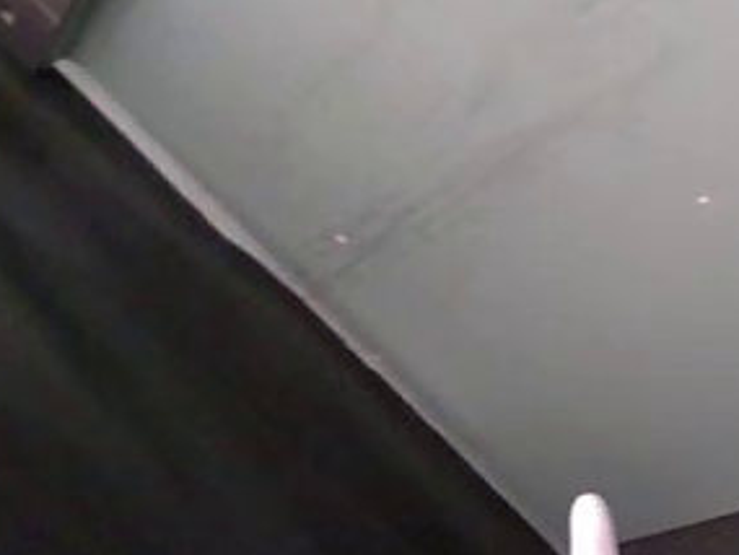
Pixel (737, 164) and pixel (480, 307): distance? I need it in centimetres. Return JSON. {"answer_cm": 29.0}
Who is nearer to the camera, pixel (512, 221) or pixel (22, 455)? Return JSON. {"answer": "pixel (512, 221)"}
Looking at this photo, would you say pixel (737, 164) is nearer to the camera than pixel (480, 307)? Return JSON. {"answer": true}
